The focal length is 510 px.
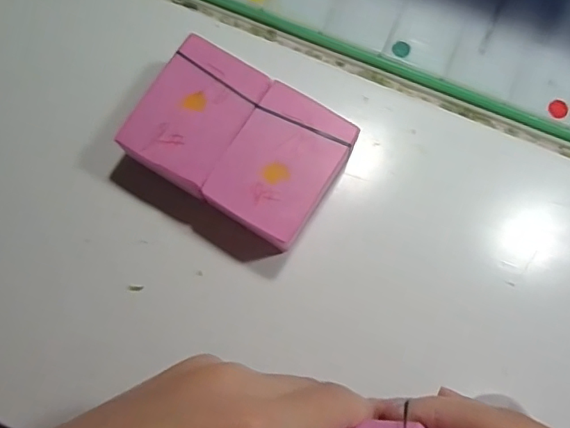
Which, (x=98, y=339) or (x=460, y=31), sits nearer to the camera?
(x=98, y=339)

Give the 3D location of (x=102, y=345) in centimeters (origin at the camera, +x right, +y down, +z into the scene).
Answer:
(-9.6, 6.9, 27.0)

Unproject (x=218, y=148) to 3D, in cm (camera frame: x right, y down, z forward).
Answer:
(-3.4, -3.3, 26.1)

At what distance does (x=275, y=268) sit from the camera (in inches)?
10.98

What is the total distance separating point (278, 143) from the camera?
0.26m

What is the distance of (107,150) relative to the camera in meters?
0.29

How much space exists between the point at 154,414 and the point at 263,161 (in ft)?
0.44

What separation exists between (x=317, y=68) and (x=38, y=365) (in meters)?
0.23

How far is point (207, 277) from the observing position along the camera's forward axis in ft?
0.91

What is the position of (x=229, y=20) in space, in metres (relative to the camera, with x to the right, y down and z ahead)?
(-0.034, -0.118, 0.315)

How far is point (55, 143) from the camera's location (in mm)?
297

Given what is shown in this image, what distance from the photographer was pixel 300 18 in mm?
309

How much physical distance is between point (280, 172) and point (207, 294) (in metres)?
0.08

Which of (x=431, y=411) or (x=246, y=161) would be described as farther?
(x=246, y=161)

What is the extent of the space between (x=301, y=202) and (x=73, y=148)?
140 mm

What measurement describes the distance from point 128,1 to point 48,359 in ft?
0.70

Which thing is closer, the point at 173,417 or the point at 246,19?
the point at 173,417

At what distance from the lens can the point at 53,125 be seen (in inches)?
11.73

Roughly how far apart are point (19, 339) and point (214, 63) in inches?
7.17

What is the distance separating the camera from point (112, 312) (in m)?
0.27

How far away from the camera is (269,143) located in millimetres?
261

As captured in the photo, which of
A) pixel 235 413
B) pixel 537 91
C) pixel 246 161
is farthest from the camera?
pixel 537 91

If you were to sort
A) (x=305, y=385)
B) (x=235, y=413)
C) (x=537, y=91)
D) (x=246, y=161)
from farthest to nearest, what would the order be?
(x=537, y=91) > (x=246, y=161) > (x=305, y=385) > (x=235, y=413)
